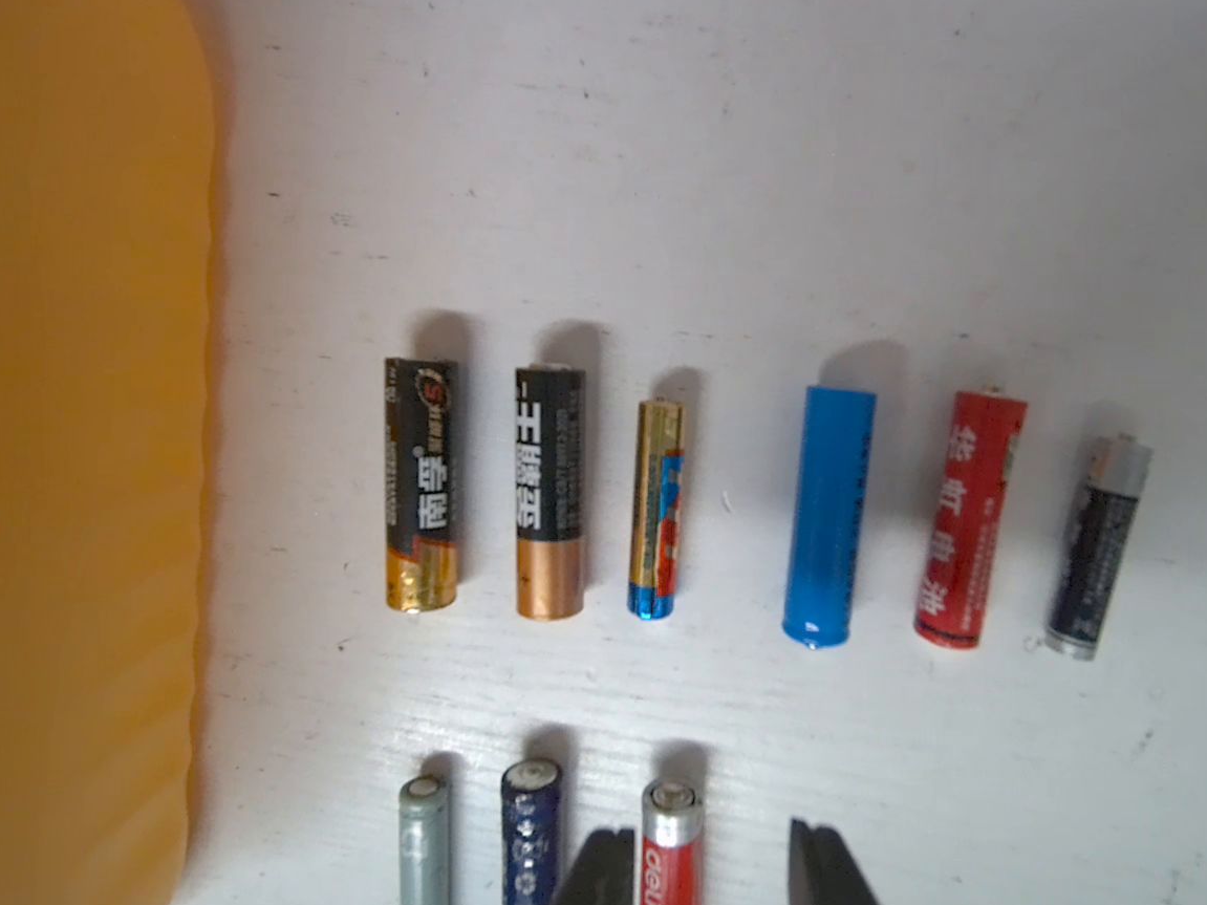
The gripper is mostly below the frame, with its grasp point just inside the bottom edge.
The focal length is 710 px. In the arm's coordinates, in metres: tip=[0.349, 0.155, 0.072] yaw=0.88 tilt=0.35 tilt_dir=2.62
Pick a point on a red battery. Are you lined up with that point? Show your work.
Red battery: pixel (985, 434)
Spot straight below the gripper: (718, 677)
Error right in the image ~ 0.050 m
Error up in the image ~ 0.051 m
Image right, in the arm's axes = (cos(yaw), sin(yaw)) = (cos(0.88), sin(0.88)) = (0.637, 0.771)
Image up, in the arm's axes = (-sin(yaw), cos(yaw)) = (-0.771, 0.637)
Move = error right * image right + error up * image up = 0.050 * (0.637, 0.771) + 0.051 * (-0.771, 0.637) = (-0.007, 0.071) m
Target = tip + move = (0.349, 0.155) + (-0.007, 0.071) = (0.342, 0.226) m
Distance to move = sqrt((-0.007)**2 + 0.071**2) = 0.071 m
Lined up (within 0.02 m)? 0.071 >= 0.02, so no
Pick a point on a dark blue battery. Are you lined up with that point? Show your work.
Dark blue battery: pixel (838, 430)
Spot straight below the gripper: (718, 677)
Error right in the image ~ 0.022 m
Error up in the image ~ 0.052 m
Image right, in the arm's axes = (cos(yaw), sin(yaw)) = (cos(0.88), sin(0.88)) = (0.637, 0.771)
Image up, in the arm's axes = (-sin(yaw), cos(yaw)) = (-0.771, 0.637)
Move = error right * image right + error up * image up = 0.022 * (0.637, 0.771) + 0.052 * (-0.771, 0.637) = (-0.026, 0.050) m
Target = tip + move = (0.349, 0.155) + (-0.026, 0.050) = (0.323, 0.205) m
Distance to move = sqrt((-0.026)**2 + 0.050**2) = 0.056 m
Lined up (within 0.02 m)? 0.056 >= 0.02, so no
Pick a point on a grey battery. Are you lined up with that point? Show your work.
Grey battery: pixel (1103, 513)
Spot straight below the gripper: (718, 677)
Error right in the image ~ 0.075 m
Error up in the image ~ 0.037 m
Image right, in the arm's axes = (cos(yaw), sin(yaw)) = (cos(0.88), sin(0.88)) = (0.637, 0.771)
Image up, in the arm's axes = (-sin(yaw), cos(yaw)) = (-0.771, 0.637)
Move = error right * image right + error up * image up = 0.075 * (0.637, 0.771) + 0.037 * (-0.771, 0.637) = (0.019, 0.081) m
Target = tip + move = (0.349, 0.155) + (0.019, 0.081) = (0.368, 0.236) m
Distance to move = sqrt(0.019**2 + 0.081**2) = 0.083 m
Lined up (within 0.02 m)? 0.083 >= 0.02, so no
